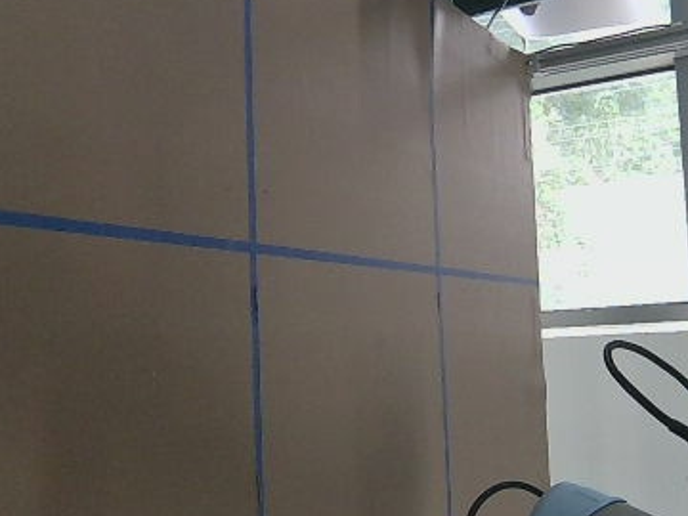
### Depth-wise, pixel <60, 266> or pixel <287, 201>: which comes first? Return JSON.
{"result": "pixel <60, 266>"}

### Can you tell if pixel <402, 444> is more than 74 centimeters away from the camera? Return JSON.
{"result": true}

### What depth does the camera see pixel <354, 134> at, in cm? Return JSON.
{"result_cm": 103.0}

